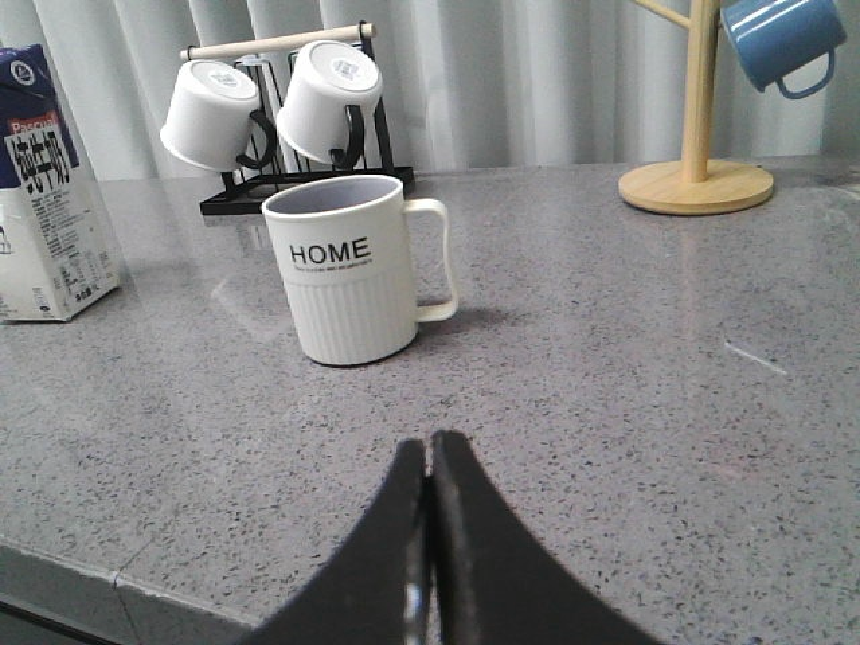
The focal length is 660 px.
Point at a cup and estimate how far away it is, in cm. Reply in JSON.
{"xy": [339, 231], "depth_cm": 35.1}
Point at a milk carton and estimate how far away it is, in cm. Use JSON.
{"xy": [58, 269], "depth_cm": 51.3}
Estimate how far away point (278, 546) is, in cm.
27.0
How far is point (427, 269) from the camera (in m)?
0.52
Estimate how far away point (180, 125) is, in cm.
69.3
